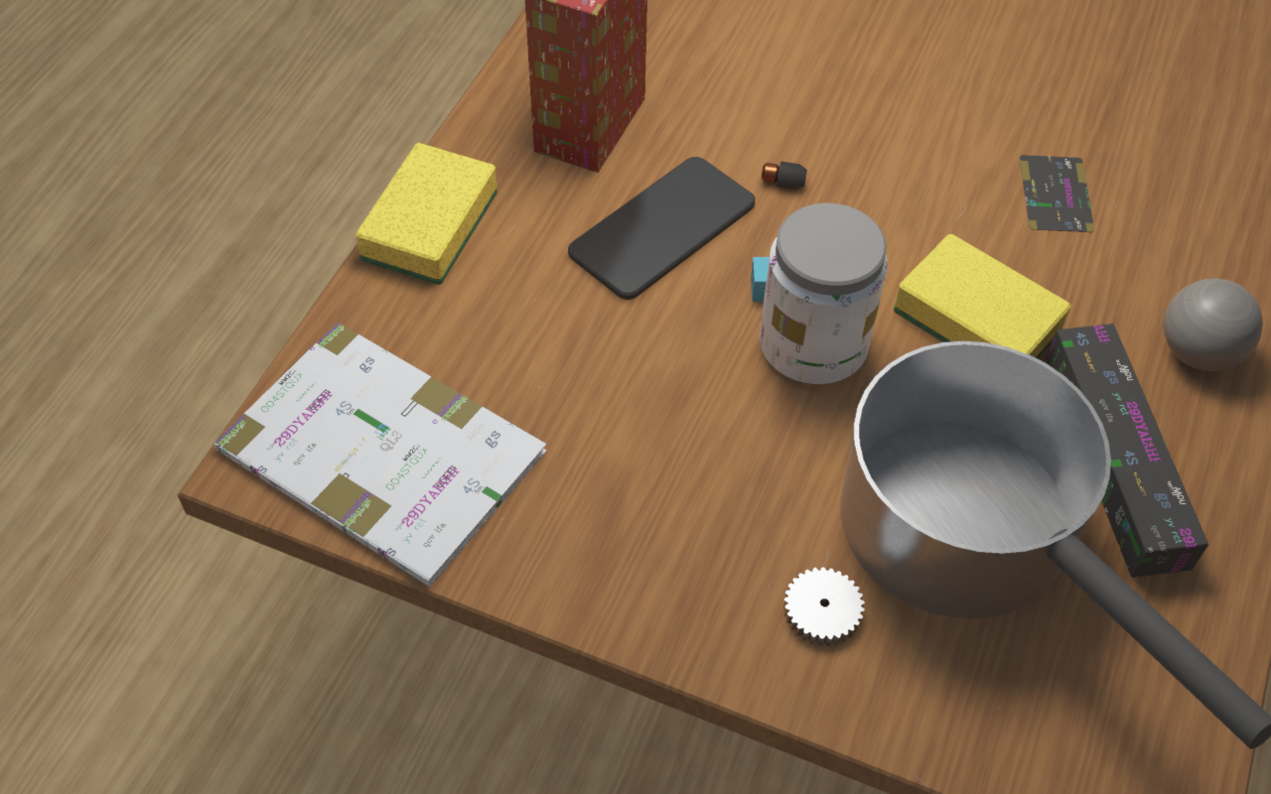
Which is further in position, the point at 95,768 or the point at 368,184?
the point at 368,184

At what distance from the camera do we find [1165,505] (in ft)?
3.358

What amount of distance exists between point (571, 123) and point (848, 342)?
31.1 cm

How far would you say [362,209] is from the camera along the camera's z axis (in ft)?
7.156

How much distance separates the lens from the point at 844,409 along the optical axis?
1113 millimetres

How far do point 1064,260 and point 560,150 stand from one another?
0.428 metres

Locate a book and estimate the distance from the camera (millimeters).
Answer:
[382,452], 1074 millimeters

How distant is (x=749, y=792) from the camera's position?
1.669 m

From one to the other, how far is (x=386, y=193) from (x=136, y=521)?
2.828ft

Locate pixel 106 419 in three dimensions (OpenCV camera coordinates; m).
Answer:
(-0.702, 0.030, 1.956)

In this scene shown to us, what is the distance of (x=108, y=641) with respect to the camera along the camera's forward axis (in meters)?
1.768

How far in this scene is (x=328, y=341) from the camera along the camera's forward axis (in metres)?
1.132

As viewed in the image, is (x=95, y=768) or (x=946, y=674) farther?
(x=95, y=768)

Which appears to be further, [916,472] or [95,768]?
[95,768]

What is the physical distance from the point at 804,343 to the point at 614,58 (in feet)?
0.961

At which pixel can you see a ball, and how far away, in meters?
[1212, 325], 1.087 meters

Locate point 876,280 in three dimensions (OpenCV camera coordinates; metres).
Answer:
(0.172, -0.083, 1.052)

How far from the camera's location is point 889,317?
1.166 m

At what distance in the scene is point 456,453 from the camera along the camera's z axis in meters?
1.074
